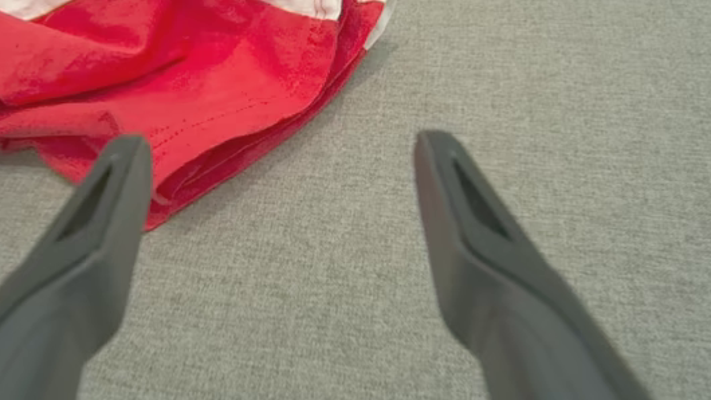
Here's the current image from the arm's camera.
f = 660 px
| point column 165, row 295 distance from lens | 9 inches |
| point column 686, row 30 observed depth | 13 inches |
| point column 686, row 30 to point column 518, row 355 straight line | 12 inches |
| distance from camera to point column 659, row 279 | 9 inches |
